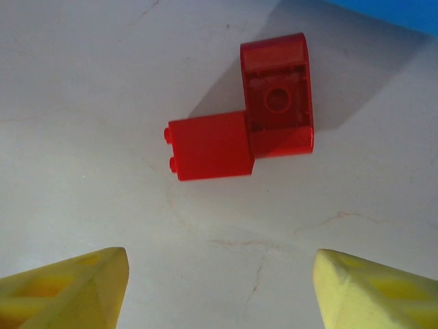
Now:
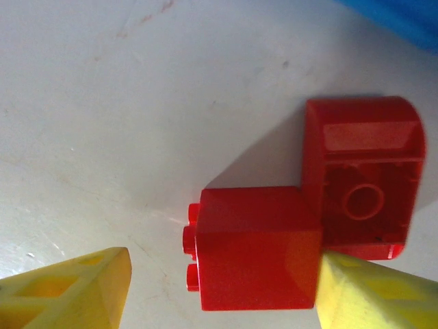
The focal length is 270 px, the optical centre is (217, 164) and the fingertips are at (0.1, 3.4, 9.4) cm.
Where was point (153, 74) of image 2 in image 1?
[150, 44]
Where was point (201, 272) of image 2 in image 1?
[174, 152]
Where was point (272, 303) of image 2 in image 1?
[222, 172]
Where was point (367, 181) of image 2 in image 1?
[278, 85]
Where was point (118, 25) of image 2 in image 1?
[130, 18]
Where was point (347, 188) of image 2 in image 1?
[265, 90]
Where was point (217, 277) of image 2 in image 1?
[184, 154]
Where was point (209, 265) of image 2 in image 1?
[178, 146]
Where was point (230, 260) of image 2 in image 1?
[190, 141]
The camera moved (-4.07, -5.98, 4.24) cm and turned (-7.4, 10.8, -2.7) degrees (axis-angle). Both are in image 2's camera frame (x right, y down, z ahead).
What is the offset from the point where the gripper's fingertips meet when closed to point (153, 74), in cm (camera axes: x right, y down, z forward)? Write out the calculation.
In image 1: (150, 44)
Lens distortion: small
Corrected for the turn = (150, 44) rotated by (7.4, -10.8, 2.7) degrees = (93, -16)
Shift in y = -16 - 74 = -90 px
Pixels from centre = -16 - 164 = -180 px
Depth = (focal length * move down - pixels from centre * move ahead) / shift = (270 * (-5.98) - (-180) * 4.24) / (-90) = (-1614.6 - (-763.2)) / (-90) = -851.4 / (-90) = 9.5 cm
Right of the camera = (x - centre x) * depth / focal length = (153 - 217) * 9.5 / 270 = -2.3 cm
Down from the camera = (y - centre y) * depth / focal length = (74 - 164) * 9.5 / 270 = -3.2 cm
From the fingertips = (right, down, depth) - fingertips = (-2.3, -3.2, 9.5) - (0.1, 3.4, 9.4) = (-2.4, -6.6, 0.1) cm
Between the fingers? no
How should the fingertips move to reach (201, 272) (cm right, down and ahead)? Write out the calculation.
In image 1: (174, 152)
Lens distortion: small
Corrected for the turn = (174, 152) rotated by (7.4, -10.8, 2.7) degrees = (120, 112)
Shift in y = 112 - 272 = -160 px
Pixels from centre = 112 - 164 = -52 px
Depth = (focal length * move down - pixels from centre * move ahead) / shift = (270 * (-5.98) - (-52) * 4.24) / (-160) = (-1614.6 - (-220.48)) / (-160) = -1394.12 / (-160) = 8.7 cm
Right of the camera = (x - centre x) * depth / focal length = (201 - 217) * 8.7 / 270 = -0.5 cm
Down from the camera = (y - centre y) * depth / focal length = (272 - 164) * 8.7 / 270 = 3.5 cm
From the fingertips = (right, down, depth) - fingertips = (-0.5, 3.5, 8.7) - (0.1, 3.4, 9.4) = (-0.6, 0.1, -0.7) cm
Between the fingers? yes
